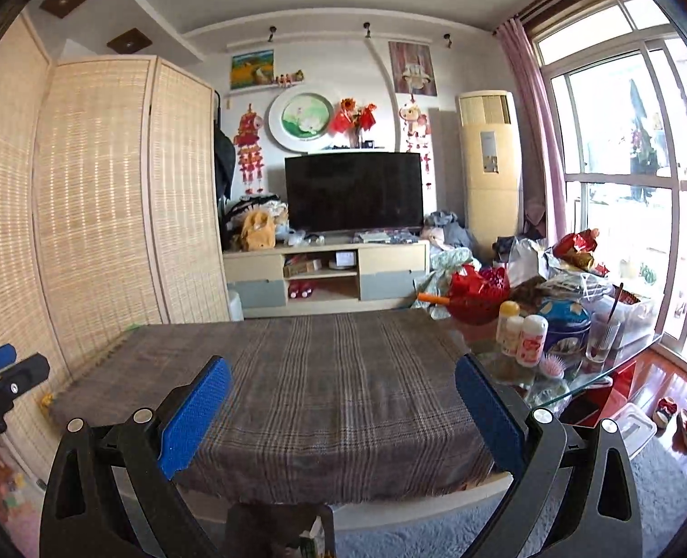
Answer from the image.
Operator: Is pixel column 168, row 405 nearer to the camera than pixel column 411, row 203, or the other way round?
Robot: Pixel column 168, row 405.
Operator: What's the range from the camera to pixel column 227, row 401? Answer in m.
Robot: 0.457 m.
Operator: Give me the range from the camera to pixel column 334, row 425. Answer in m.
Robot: 0.400 m.
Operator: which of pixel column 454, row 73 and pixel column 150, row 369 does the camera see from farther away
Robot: Pixel column 454, row 73.
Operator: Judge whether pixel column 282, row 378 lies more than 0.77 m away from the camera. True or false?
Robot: False.
